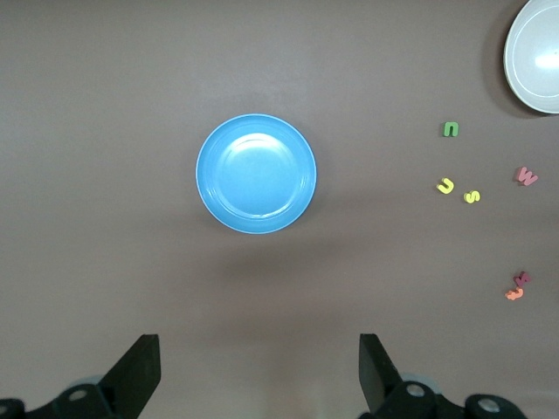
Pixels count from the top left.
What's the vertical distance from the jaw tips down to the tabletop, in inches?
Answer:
17.1
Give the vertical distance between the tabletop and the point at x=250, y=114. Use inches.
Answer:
1.0
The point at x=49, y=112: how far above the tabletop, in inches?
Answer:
0.0
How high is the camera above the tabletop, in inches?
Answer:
23.0
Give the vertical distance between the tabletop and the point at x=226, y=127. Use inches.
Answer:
0.7
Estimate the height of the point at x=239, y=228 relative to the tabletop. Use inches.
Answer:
0.8
